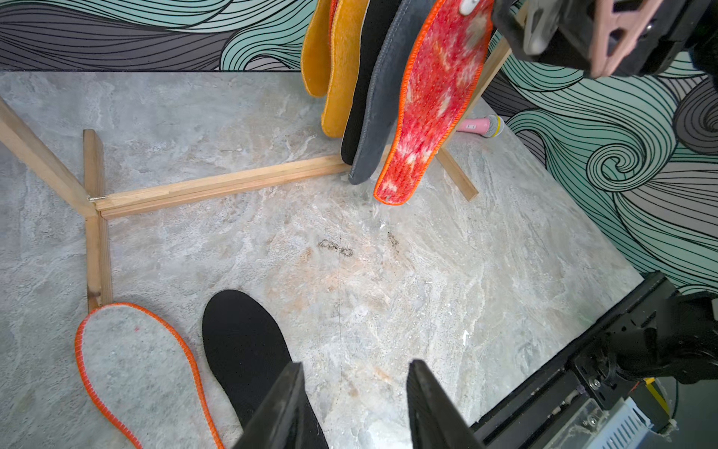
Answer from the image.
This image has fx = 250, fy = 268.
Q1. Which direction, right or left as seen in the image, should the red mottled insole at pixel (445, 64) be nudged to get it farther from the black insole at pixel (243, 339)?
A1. Right

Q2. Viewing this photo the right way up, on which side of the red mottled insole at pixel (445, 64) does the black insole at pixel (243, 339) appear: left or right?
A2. Left

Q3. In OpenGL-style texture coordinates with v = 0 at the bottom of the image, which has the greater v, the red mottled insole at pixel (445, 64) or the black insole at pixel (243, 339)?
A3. The red mottled insole

